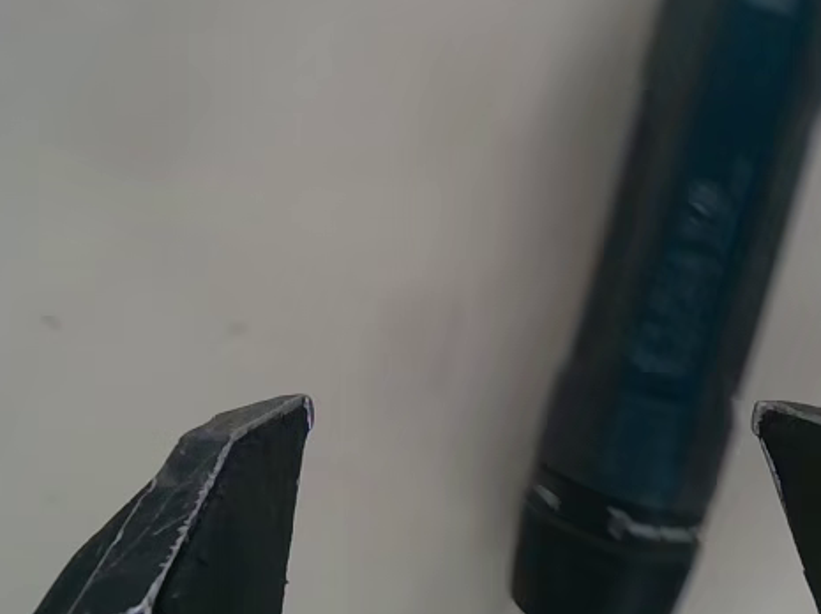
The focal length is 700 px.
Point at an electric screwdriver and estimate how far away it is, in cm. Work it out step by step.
Position in the image: (694, 299)
Edge pixels: (599, 259), (764, 307)
Size in pixels = √((764 − 599)² + (307 − 259)²) = 172 px
Real size ≈ 3.3 cm
Depth = focal length × real size ÷ size in pixels = 700 × 3.3 ÷ 172 = 13.4 cm
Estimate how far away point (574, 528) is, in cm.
13.3
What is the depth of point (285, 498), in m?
0.092
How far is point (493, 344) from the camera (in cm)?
15.2
